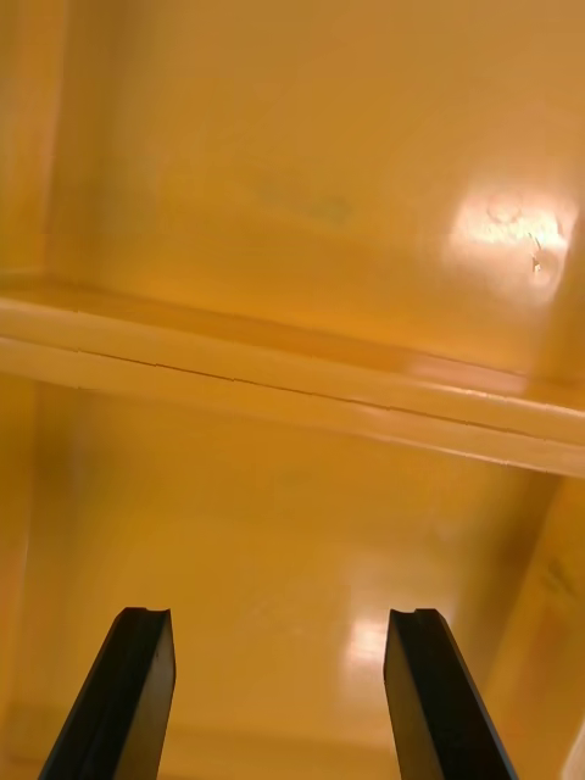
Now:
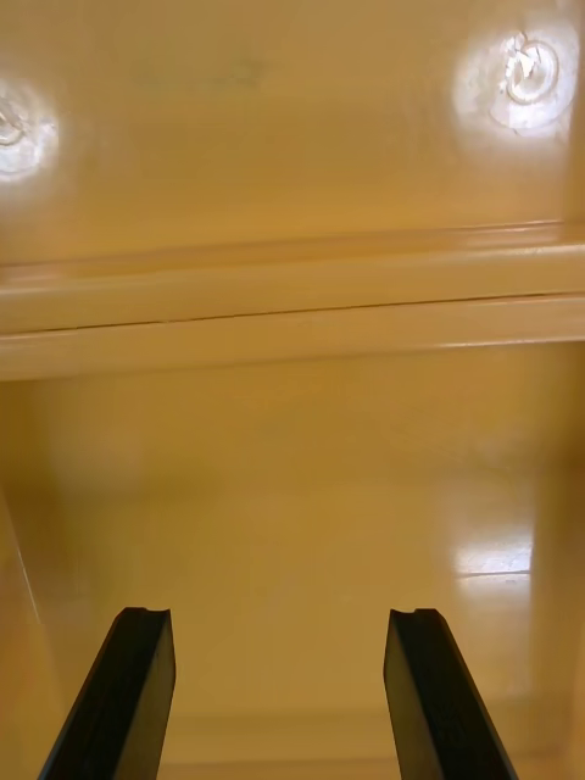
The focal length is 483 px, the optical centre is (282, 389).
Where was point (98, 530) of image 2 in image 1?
[103, 528]
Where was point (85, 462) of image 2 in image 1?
[114, 467]
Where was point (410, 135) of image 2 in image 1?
[441, 288]
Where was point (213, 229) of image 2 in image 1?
[280, 313]
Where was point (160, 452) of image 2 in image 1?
[180, 474]
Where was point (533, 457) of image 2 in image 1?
[471, 548]
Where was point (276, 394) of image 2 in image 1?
[289, 450]
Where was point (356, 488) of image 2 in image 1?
[330, 541]
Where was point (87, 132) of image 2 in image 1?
[206, 215]
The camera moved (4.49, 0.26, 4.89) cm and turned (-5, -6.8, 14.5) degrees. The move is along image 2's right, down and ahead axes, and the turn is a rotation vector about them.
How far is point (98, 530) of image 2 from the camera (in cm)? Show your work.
Match in image 1: (103, 528)
Lens distortion: small
Corrected for the turn = (103, 528) rotated by (5, 6.8, -14.5) degrees = (201, 511)
Parallax in x = 201 - 98 = 103 px
Pixels from centre = 201 - 282 = -81 px
Depth = (focal length * move right - pixels from centre * move ahead) / parallax = (483 * 4.49 - (-81) * 4.89) / 103 = (2168.67 - (-396.09)) / 103 = 2564.76 / 103 = 24.9 cm
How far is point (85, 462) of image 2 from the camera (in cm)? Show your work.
Match in image 1: (114, 467)
Lens distortion: small
Corrected for the turn = (114, 467) rotated by (5, 6.8, -14.5) degrees = (195, 454)
Parallax in x = 195 - 85 = 110 px
Pixels from centre = 195 - 282 = -87 px
Depth = (focal length * move right - pixels from centre * move ahead) / parallax = (483 * 4.49 - (-87) * 4.89) / 110 = (2168.67 - (-425.43)) / 110 = 2594.1 / 110 = 23.6 cm
